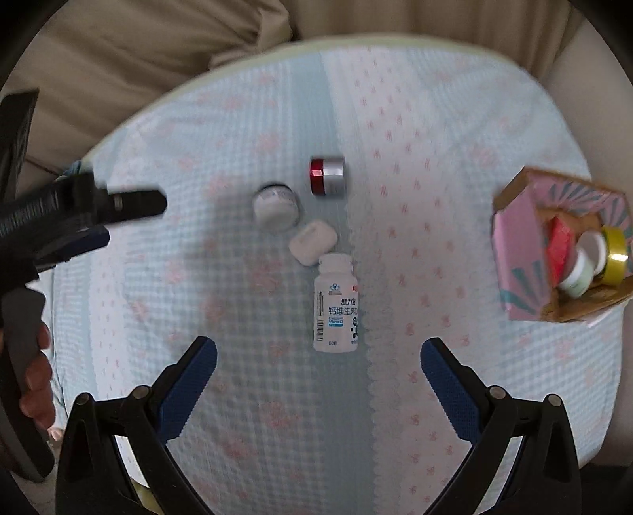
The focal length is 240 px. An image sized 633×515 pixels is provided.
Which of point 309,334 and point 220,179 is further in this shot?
point 220,179

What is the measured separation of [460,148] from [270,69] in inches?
15.69

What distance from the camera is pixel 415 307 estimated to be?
257 mm

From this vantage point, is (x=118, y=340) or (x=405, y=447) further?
(x=118, y=340)

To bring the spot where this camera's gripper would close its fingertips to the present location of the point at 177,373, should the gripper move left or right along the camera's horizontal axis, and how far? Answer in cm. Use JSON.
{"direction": "left", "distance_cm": 5.3}

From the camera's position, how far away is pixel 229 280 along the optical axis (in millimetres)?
304

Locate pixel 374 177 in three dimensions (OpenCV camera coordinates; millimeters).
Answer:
(76, -119, 294)

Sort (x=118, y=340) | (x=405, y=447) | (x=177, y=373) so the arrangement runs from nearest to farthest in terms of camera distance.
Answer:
(x=177, y=373) < (x=405, y=447) < (x=118, y=340)

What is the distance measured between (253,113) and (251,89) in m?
0.082

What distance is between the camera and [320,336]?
236 mm

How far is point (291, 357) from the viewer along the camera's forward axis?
27.0 cm

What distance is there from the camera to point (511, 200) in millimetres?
216

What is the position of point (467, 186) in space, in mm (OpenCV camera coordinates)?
(203, -112, 268)

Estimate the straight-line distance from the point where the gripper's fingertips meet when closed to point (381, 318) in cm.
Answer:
15.2

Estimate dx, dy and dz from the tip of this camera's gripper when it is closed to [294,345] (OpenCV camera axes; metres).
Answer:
(-0.026, 0.051, 0.143)

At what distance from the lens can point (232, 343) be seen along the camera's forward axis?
0.940 feet

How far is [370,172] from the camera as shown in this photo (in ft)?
0.973

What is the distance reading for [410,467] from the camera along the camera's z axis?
8.24 inches

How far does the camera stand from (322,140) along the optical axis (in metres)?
0.318

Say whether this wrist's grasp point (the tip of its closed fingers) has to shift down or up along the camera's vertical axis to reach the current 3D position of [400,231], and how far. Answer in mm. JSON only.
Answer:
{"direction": "up", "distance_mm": 82}

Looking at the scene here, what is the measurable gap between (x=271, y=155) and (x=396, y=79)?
265mm

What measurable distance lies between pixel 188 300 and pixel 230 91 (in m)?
0.416

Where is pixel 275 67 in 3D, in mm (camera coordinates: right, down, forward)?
(-84, -419, 371)

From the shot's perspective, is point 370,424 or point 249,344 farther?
point 249,344

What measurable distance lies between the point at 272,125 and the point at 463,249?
0.336 meters

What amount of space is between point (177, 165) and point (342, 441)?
0.507 meters

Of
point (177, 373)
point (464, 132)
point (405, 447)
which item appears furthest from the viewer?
point (464, 132)
